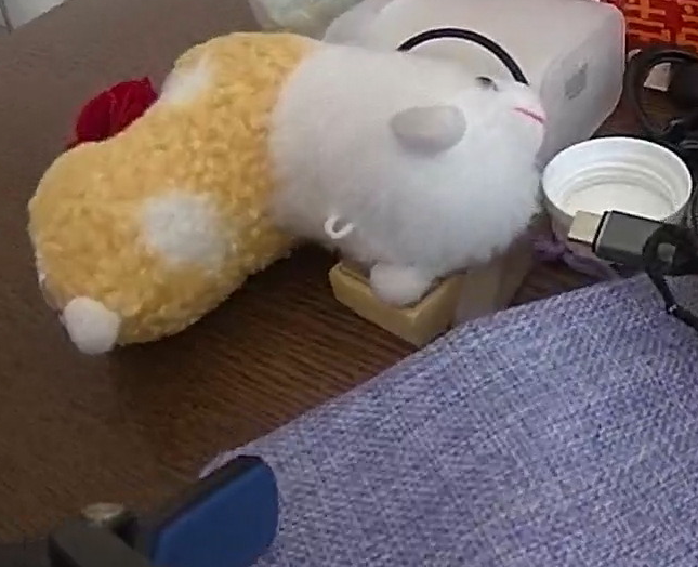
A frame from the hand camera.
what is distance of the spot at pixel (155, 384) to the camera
21.3 centimeters
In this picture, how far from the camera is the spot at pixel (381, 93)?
18.0 centimeters
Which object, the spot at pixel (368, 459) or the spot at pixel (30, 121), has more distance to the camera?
The spot at pixel (30, 121)
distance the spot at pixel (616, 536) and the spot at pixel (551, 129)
12.9 centimeters
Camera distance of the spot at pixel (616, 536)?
14.1 centimeters
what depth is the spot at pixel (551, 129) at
22.8 centimeters
